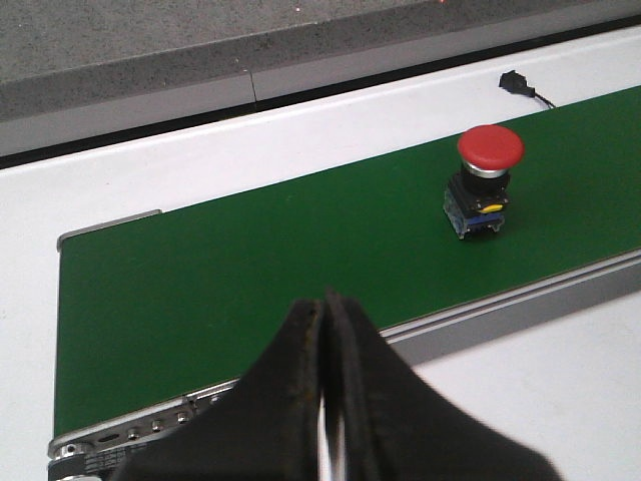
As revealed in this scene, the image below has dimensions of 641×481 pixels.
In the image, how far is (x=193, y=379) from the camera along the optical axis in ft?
0.967

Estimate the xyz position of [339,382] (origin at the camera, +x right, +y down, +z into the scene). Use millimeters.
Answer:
(3, 32, 96)

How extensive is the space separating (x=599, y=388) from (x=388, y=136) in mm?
298

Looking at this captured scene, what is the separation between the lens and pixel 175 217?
1.240 feet

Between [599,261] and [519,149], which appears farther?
[599,261]

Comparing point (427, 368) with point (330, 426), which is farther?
point (427, 368)

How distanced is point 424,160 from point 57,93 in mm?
358

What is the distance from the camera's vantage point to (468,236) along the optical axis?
1.141ft

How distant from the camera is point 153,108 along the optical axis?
53.0 centimetres

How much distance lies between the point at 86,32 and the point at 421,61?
367mm

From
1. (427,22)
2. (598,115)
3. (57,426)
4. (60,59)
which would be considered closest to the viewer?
(57,426)

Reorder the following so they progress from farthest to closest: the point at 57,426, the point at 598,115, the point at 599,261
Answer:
the point at 598,115 > the point at 599,261 > the point at 57,426

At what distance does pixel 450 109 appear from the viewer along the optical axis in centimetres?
54.5

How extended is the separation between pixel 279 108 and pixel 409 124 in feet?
0.485

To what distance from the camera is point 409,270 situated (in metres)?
0.334

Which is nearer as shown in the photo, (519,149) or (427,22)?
(519,149)

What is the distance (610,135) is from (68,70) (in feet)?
1.584

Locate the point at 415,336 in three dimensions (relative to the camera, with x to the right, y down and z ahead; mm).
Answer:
(62, 78, 326)

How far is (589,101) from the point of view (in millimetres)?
432

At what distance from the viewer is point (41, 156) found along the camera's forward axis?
53.6 centimetres

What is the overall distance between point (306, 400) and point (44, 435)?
353 mm

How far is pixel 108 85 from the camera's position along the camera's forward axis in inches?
19.31

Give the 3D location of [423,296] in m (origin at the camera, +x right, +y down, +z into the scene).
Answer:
(0.066, 0.051, 0.321)
